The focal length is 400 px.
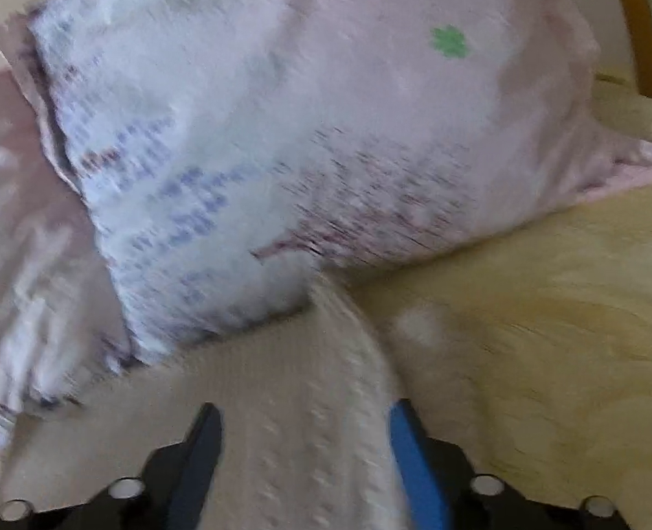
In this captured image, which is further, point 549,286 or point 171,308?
point 171,308

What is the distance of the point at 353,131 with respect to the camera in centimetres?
21.7

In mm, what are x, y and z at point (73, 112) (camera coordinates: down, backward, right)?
(-136, -269, -209)

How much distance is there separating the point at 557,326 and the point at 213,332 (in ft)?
0.74

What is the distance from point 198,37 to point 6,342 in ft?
1.15

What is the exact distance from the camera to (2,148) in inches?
10.72

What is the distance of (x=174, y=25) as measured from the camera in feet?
0.74

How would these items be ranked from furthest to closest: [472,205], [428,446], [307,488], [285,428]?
[472,205]
[285,428]
[307,488]
[428,446]

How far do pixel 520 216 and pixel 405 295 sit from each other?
0.305 ft

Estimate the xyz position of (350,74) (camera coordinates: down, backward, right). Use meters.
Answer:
(-0.109, -0.209, 0.015)

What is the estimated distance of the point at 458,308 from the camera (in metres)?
0.23

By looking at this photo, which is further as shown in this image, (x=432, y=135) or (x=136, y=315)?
(x=136, y=315)

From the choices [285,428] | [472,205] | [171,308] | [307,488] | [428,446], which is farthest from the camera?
[171,308]

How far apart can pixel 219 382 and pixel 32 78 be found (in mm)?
340

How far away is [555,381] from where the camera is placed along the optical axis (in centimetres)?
16.3

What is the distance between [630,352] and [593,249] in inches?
3.07

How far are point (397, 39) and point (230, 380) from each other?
24.0 centimetres

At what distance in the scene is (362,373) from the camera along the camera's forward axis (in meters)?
0.20

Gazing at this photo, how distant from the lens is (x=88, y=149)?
26.9cm

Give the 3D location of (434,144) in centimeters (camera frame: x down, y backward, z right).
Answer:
(-6.9, -21.3, 6.1)

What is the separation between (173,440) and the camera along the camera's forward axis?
0.23 metres

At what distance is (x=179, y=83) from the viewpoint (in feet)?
0.76

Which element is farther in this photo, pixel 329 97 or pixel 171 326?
pixel 171 326
